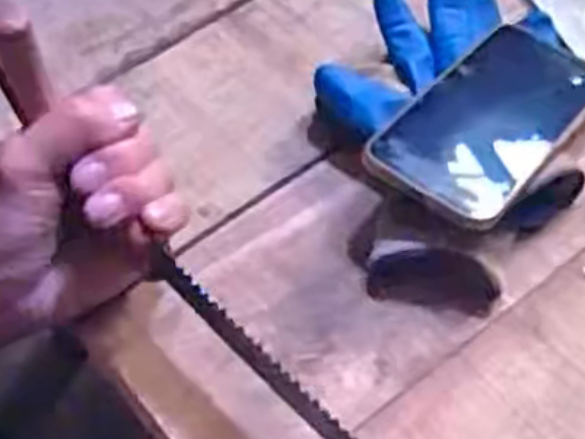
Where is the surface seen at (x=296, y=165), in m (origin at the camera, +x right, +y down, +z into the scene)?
(0.002, -0.030, 0.529)

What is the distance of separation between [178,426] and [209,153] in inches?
6.39

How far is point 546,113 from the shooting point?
509mm

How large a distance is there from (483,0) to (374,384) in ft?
0.860

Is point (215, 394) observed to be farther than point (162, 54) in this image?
No

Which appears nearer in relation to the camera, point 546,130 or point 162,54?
point 546,130

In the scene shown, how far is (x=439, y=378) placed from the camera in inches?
17.89

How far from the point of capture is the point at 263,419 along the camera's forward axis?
444 mm

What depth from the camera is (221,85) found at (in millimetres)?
565

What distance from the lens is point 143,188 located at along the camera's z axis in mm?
424

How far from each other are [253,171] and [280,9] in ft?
0.425

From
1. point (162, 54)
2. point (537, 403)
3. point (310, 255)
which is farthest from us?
point (162, 54)

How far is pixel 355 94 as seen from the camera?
514mm

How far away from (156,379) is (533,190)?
21.5 cm

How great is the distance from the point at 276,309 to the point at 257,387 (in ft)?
0.149

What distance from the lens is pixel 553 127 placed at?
0.505 metres

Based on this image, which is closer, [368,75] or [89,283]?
[89,283]

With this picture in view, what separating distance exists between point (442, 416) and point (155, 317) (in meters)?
0.152

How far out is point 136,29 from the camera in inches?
23.26

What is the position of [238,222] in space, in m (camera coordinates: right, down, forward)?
(-0.029, 0.002, 0.507)

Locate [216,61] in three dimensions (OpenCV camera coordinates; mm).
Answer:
(-46, -95, 576)

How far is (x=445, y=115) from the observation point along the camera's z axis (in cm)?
49.8

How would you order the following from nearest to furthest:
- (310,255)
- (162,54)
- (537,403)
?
1. (537,403)
2. (310,255)
3. (162,54)
